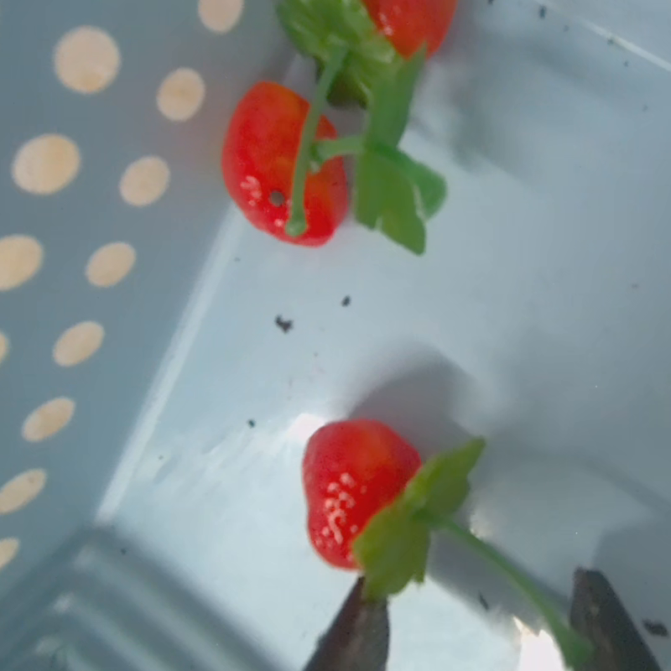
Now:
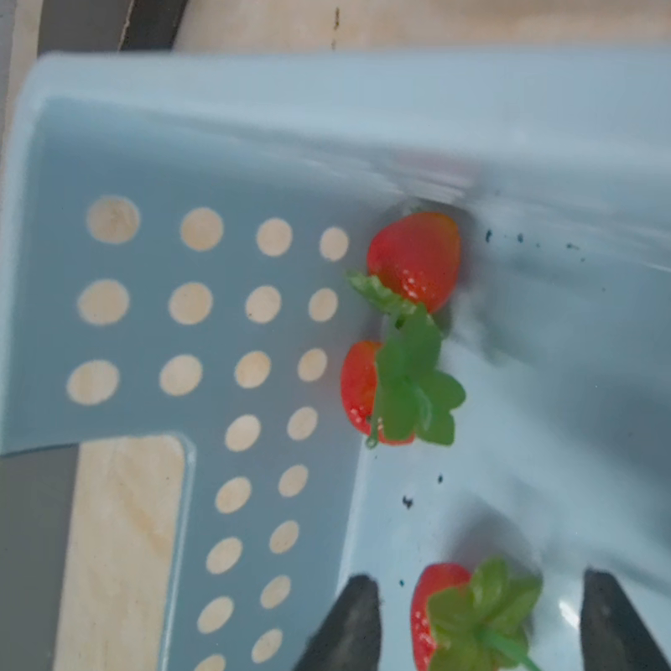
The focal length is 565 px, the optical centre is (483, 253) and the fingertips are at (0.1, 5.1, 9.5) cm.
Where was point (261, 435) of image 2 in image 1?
[77, 178]
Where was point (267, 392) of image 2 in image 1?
[103, 111]
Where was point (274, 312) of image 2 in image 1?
out of view
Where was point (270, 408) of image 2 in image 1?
[101, 139]
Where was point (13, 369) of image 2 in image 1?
out of view
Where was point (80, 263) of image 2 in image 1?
out of view
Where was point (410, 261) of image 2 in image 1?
out of view
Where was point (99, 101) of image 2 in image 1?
out of view
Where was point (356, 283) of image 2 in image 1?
out of view
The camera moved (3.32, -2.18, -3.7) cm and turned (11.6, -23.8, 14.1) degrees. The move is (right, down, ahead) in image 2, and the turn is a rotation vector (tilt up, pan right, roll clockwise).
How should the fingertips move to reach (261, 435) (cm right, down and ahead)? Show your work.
Match in image 1: (77, 178)
Lens distortion: small
Without the rotation = (77, 178) rotated by (-11.6, 23.8, -14.1) degrees = (369, 355)
Disparity in x = 369 - 261 = 108 px
Pixels from centre = 369 - 483 = -114 px
Depth = (focal length · move right - pixels from centre · move ahead) / disparity = (565 · 3.32 - (-114) · (-3.7)) / 108 = (1875.8 - 421.8) / 108 = 1454 / 108 = 13.5 cm
Right of the camera ≈ -5.3 cm
Down from the camera ≈ 4.1 cm
Offset = (right, down, depth) - fingertips = (-5.3, 4.1, 13.5) - (0.1, 5.1, 9.5) = (-5.4, -1.0, 4.0) cm
Would closing now pinch that exact spot? no
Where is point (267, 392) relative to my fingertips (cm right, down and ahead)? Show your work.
Match in image 1: (103, 111)
Lens distortion: small
Without the rotation = (103, 111) rotated by (-11.6, 23.8, -14.1) degrees = (378, 295)
Disparity in x = 378 - 267 = 111 px
Pixels from centre = 378 - 483 = -105 px
Depth = (focal length · move right - pixels from centre · move ahead) / disparity = (565 · 3.32 - (-105) · (-3.7)) / 111 = (1875.8 - 388.5) / 111 = 1487.3 / 111 = 13.4 cm
Right of the camera ≈ -5.1 cm
Down from the camera ≈ 3.1 cm
Offset = (right, down, depth) - fingertips = (-5.1, 3.1, 13.4) - (0.1, 5.1, 9.5) = (-5.2, -2.0, 3.9) cm
Would closing now pinch that exact spot? no
